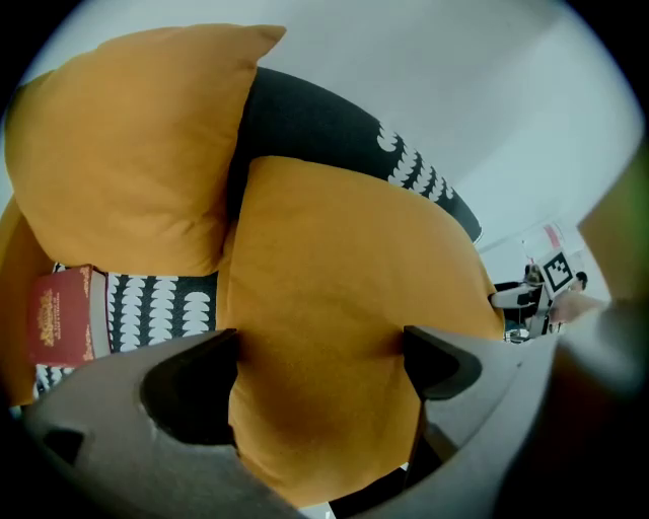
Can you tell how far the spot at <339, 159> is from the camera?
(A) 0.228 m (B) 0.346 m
(A) 0.228 m
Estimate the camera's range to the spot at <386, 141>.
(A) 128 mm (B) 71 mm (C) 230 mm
(C) 230 mm
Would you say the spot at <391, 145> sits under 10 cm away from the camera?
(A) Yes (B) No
(B) No
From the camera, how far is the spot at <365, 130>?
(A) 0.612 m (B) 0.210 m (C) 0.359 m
(B) 0.210 m
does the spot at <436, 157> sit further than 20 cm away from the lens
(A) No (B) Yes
(B) Yes
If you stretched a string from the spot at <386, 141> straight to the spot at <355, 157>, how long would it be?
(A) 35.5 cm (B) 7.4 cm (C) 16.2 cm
(B) 7.4 cm
